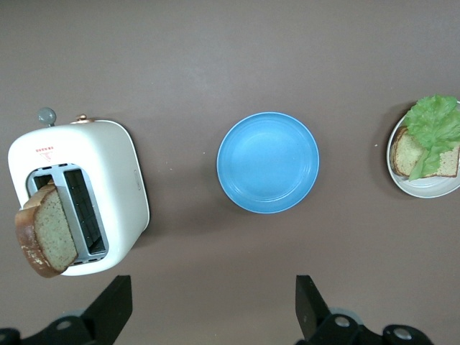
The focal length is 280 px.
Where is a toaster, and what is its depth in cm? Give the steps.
Location: (87, 154)
Opposite edges: (63, 125), (102, 270)
Span in pixels = √((102 − 63)² + (270 − 125)²) = 150 px
True span ≈ 21.6 cm
Depth = focal length × true span ÷ span in pixels = 280 × 21.6 ÷ 150 = 40.3 cm
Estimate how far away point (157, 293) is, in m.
0.609
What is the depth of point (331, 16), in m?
0.507
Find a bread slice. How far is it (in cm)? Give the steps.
Location: (44, 233)
Opposite edges: (31, 197), (56, 274)
Span in pixels = √((56 − 31)² + (274 − 197)²) = 81 px
True span ≈ 10.4 cm
Depth = focal length × true span ÷ span in pixels = 280 × 10.4 ÷ 81 = 36.0 cm
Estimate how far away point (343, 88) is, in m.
0.536
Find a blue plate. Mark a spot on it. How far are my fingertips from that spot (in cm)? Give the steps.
Where the fingertips would meet: at (214, 280), depth ≈ 16.4 cm
Blue plate: at (267, 156), depth ≈ 55.0 cm
Forward = object depth − fingertip depth = 55.0 − 16.4 = 38.6 cm
Right of the fingertips ≈ 8.0 cm
Down from the fingertips ≈ -10.0 cm
Total distance = √(forward² + right² + down²) = √(38.6² + 8.0² + (-10.0)²) = 40.7 cm
